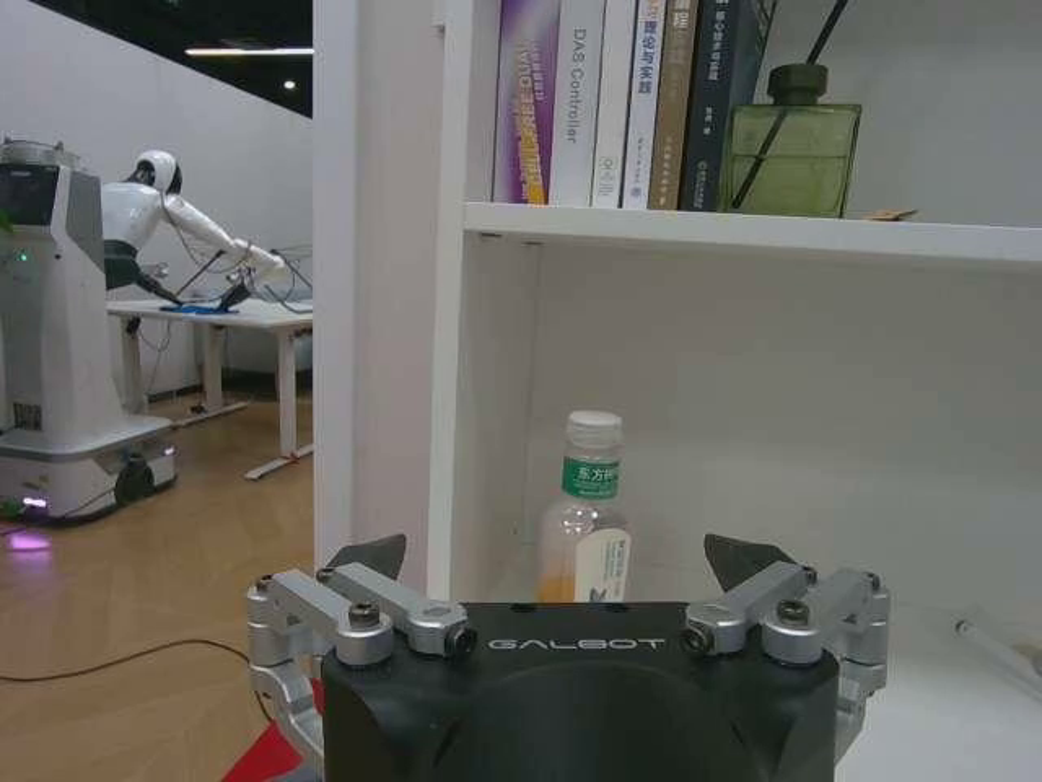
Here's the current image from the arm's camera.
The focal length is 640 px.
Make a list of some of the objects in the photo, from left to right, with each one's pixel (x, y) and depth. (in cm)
- white mobile robot base: [70, 450]; 228.1 cm
- white humanoid robot: [134, 207]; 254.0 cm
- white table: [287, 326]; 298.9 cm
- book: [529, 28]; 44.5 cm
- book: [585, 28]; 43.7 cm
- clear plastic bottle: [585, 544]; 44.9 cm
- book: [614, 134]; 44.0 cm
- book: [645, 145]; 43.6 cm
- book: [679, 41]; 41.8 cm
- book: [733, 35]; 41.2 cm
- green glass bottle: [793, 155]; 46.9 cm

